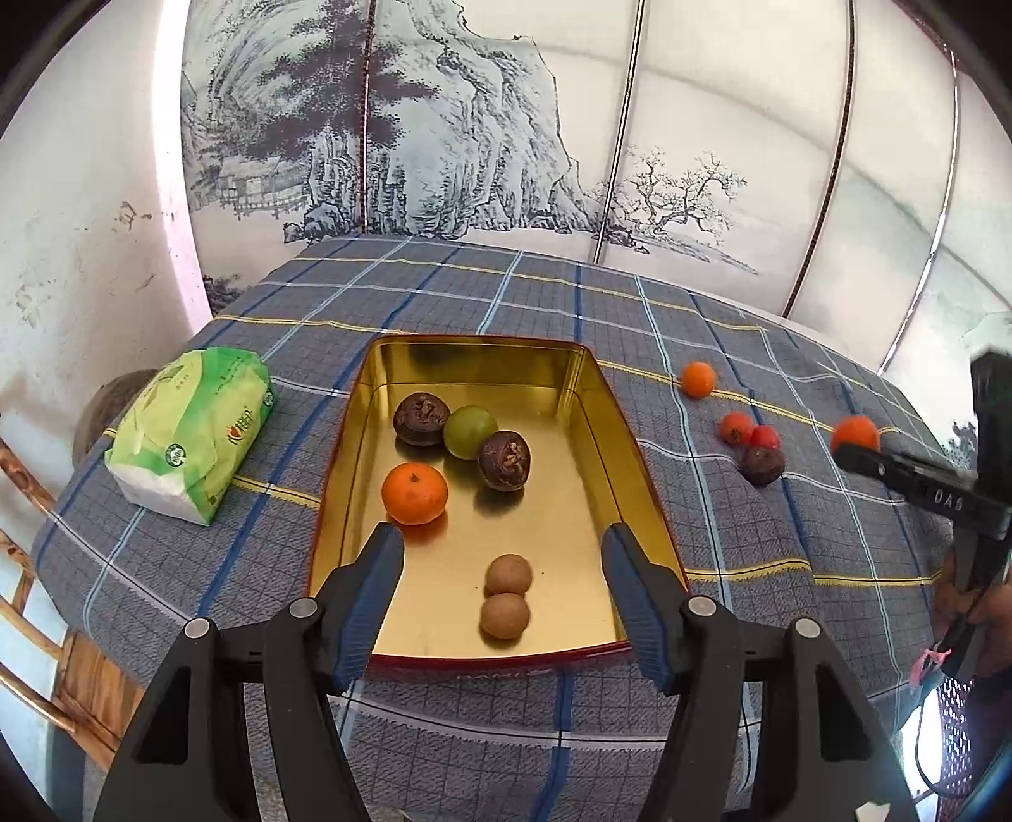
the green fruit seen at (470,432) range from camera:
0.251 meters
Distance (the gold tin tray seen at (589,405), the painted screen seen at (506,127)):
0.610 meters
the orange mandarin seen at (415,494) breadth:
0.039 meters
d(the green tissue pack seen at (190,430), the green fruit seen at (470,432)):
0.192 meters
